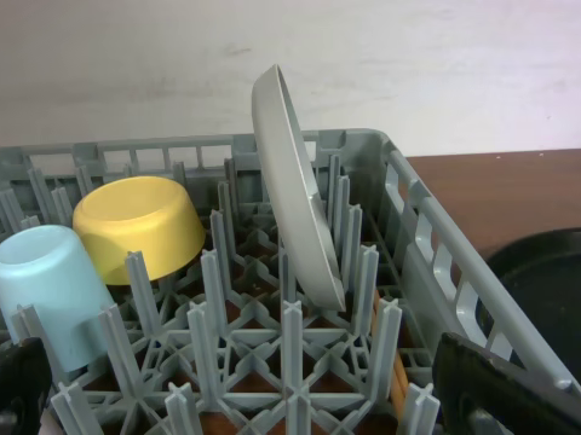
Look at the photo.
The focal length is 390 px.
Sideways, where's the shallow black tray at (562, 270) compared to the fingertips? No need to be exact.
right by 293 millimetres
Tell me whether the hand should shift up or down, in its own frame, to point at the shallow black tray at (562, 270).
down
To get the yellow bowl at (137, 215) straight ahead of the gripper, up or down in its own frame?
down
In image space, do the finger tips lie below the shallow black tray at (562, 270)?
yes
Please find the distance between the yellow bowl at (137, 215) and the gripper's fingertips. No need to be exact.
about 233 millimetres
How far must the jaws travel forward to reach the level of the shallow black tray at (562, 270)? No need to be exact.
about 230 millimetres
